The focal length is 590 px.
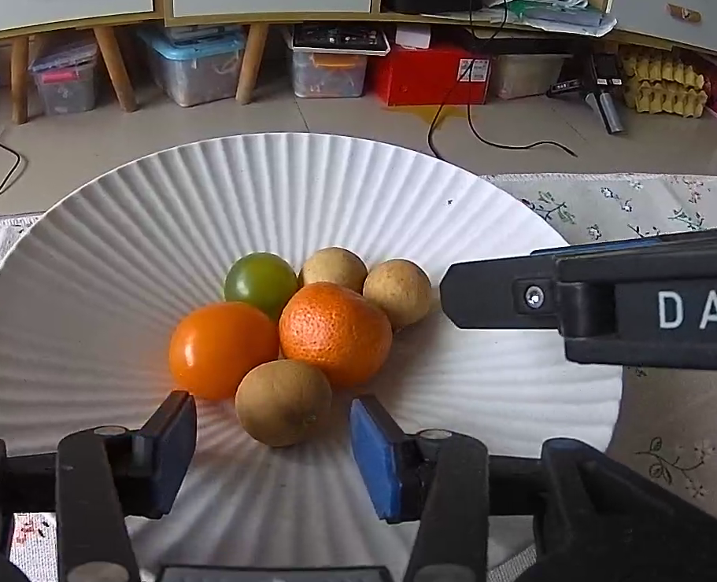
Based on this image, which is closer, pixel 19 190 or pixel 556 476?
pixel 556 476

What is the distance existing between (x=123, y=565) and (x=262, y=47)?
3.400 feet

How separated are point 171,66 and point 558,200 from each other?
860 millimetres

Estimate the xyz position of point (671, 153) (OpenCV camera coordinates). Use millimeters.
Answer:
(693, -287, 1126)

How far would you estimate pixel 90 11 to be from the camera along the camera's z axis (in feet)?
2.642

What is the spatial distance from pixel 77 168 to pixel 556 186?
0.773m

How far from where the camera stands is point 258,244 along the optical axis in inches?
9.01

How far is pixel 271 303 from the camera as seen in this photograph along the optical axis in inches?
7.72

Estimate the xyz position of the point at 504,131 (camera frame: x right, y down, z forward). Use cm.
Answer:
(28.3, -29.6, 106.1)

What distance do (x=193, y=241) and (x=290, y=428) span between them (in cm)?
9.5

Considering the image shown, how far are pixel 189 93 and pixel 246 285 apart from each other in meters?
0.915

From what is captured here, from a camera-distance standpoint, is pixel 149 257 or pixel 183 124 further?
pixel 183 124

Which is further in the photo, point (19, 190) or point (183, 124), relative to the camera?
point (183, 124)

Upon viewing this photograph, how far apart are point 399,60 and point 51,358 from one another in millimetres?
990

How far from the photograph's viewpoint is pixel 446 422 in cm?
17.2

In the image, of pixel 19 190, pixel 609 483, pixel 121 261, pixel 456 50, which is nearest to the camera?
pixel 609 483

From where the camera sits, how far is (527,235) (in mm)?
216

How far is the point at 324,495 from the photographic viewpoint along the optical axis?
14.6 centimetres

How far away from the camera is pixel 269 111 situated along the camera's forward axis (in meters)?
1.024

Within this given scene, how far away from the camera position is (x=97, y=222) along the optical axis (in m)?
0.202

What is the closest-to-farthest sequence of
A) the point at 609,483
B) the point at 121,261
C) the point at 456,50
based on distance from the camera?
the point at 609,483
the point at 121,261
the point at 456,50

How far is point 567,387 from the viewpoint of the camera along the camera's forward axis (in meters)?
0.166

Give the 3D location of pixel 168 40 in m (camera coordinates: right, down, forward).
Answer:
(-0.333, -0.456, 0.954)
